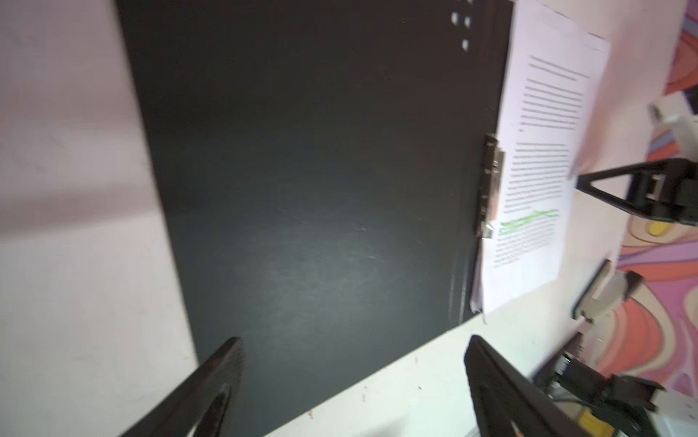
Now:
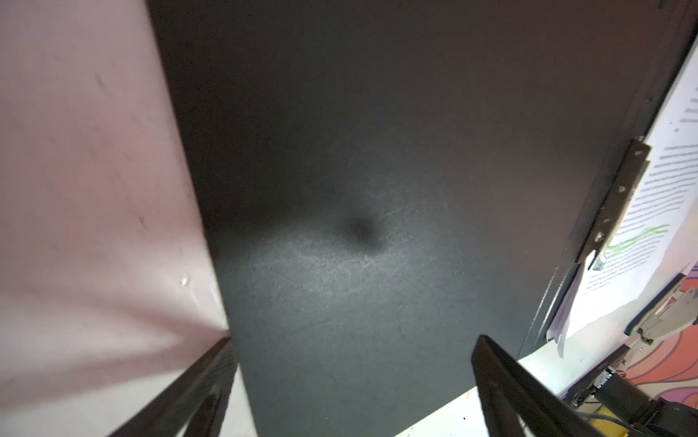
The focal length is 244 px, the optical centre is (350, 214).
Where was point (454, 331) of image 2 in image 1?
[374, 284]
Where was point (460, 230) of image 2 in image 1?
[356, 195]
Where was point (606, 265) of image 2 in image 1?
[506, 240]
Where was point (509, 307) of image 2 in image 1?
[422, 269]
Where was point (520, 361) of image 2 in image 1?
[454, 329]
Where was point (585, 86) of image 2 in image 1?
[427, 100]
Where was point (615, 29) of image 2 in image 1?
[437, 66]
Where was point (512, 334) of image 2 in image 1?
[433, 297]
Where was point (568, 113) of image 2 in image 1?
[420, 117]
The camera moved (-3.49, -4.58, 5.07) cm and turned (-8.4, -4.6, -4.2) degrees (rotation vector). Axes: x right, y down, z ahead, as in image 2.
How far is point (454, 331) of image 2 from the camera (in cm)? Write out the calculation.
Same point in image 1: (374, 284)
Lens distortion: small, but non-square pixels can throw off triangulation
Depth ~ 16.4 cm
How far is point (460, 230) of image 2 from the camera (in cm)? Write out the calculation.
Same point in image 1: (356, 195)
Lens distortion: small
Without the rotation = (356, 195) rotated by (8.4, 4.6, 4.2) degrees = (379, 159)
Disparity in x = 379 - 460 = -81 px
Pixels from centre = 379 - 350 = 29 px
Depth = (focal length * move right - pixels from centre * move ahead) / disparity = (244 * (-3.49) - 29 * 5.07) / (-81) = (-851.56 - 147.03) / (-81) = -998.59 / (-81) = 12.3 cm
